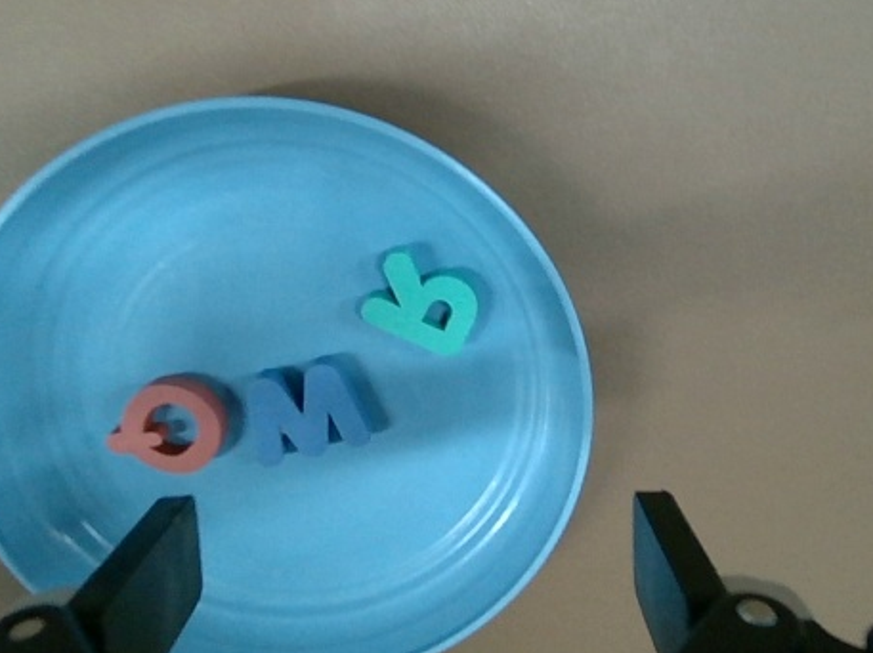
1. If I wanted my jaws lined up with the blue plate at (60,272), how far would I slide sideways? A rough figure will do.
12 cm left
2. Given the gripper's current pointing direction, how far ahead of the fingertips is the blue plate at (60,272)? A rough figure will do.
7 cm
